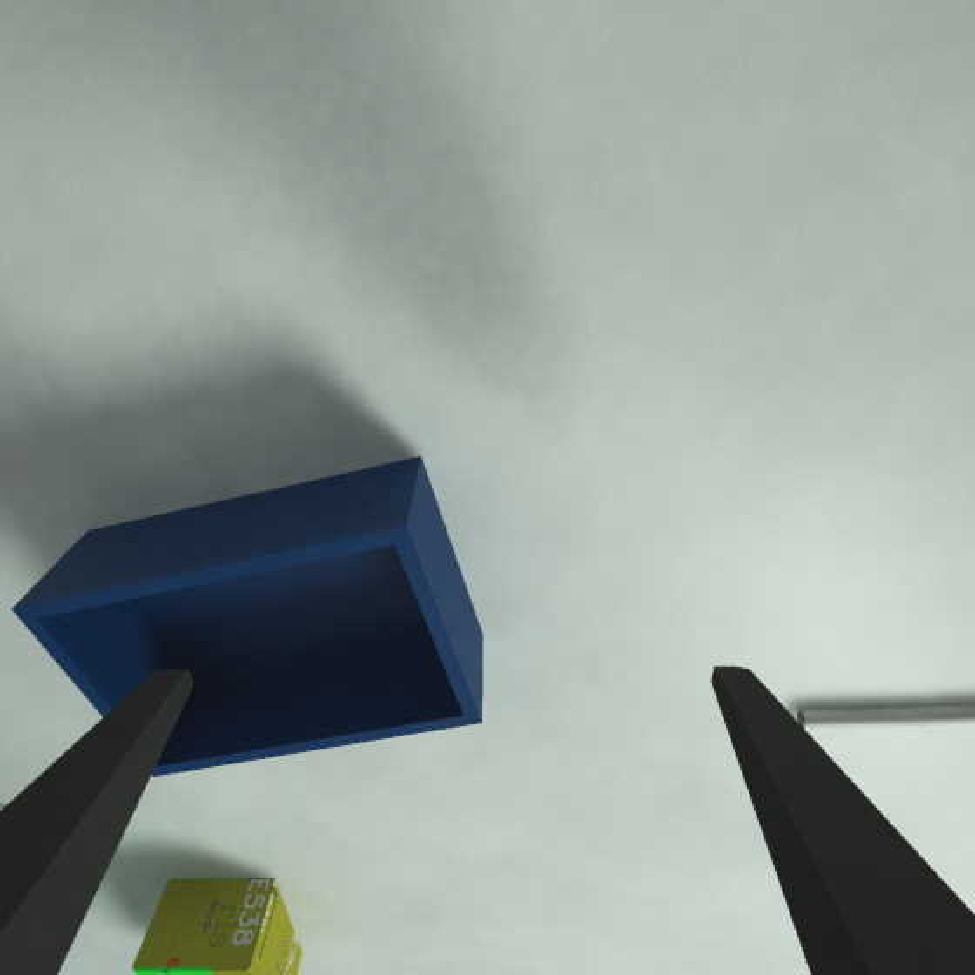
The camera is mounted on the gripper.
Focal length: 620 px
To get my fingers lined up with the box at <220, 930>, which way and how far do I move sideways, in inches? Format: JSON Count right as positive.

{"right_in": -3.7}

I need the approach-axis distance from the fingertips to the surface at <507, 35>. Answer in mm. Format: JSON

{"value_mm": 43}

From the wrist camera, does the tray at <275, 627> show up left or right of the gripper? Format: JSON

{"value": "left"}

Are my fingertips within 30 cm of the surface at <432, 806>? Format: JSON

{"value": true}

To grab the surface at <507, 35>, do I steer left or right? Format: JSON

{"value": "right"}

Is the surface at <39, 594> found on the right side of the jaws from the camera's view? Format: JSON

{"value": false}

